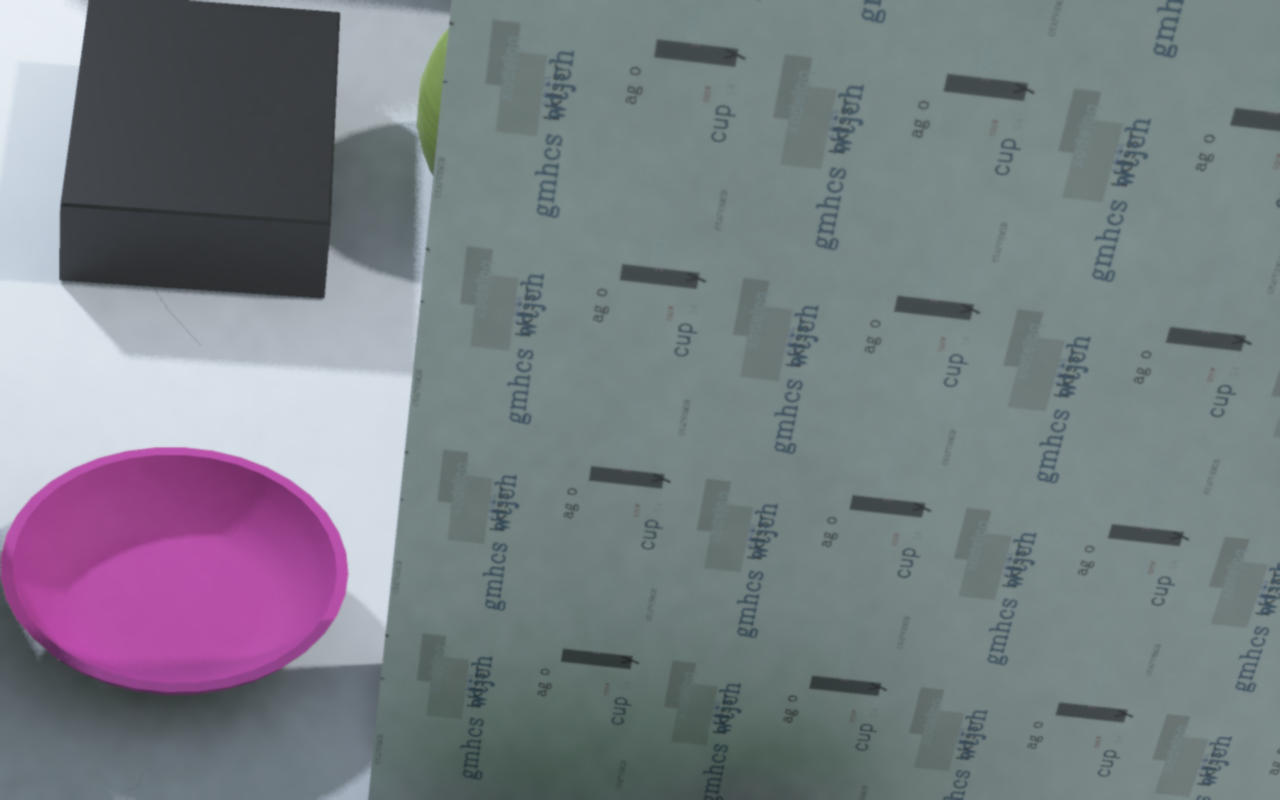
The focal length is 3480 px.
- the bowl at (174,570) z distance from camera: 35.2 in
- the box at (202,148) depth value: 38.8 in
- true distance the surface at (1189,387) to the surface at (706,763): 6.3 in
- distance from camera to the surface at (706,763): 32.6 in
